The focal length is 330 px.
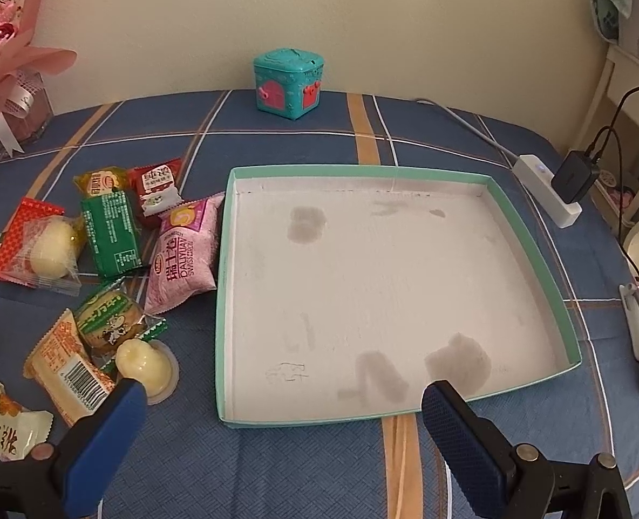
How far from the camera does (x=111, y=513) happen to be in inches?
5.45

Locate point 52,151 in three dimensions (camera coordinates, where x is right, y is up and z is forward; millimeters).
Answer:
(-422, 188, 386)

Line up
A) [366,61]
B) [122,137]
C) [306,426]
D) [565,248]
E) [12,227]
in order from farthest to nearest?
[366,61], [122,137], [565,248], [12,227], [306,426]

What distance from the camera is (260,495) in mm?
167

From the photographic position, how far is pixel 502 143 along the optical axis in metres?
0.479

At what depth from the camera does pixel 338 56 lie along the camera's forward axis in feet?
1.543

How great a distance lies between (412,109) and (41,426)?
0.622 meters

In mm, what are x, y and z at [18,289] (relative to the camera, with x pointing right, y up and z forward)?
(-303, -25, 232)

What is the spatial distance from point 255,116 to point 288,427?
40.0 cm

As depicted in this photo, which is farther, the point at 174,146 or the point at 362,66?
the point at 362,66

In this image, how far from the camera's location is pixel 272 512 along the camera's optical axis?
0.161 m

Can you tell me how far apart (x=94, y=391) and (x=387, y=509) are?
0.206 m

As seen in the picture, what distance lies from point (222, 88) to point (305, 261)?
396 mm

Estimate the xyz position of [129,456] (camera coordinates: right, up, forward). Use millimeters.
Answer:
(-126, -133, 168)

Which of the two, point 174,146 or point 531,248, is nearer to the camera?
point 531,248

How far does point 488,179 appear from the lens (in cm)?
35.2

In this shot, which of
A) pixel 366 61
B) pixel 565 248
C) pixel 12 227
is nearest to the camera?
pixel 12 227

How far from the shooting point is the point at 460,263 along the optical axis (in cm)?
30.0

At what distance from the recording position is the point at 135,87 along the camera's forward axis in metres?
0.470

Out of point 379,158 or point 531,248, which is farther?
point 379,158

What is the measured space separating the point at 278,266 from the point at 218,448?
152 mm

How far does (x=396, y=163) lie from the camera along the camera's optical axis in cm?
38.2

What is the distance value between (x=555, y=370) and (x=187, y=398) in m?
0.313
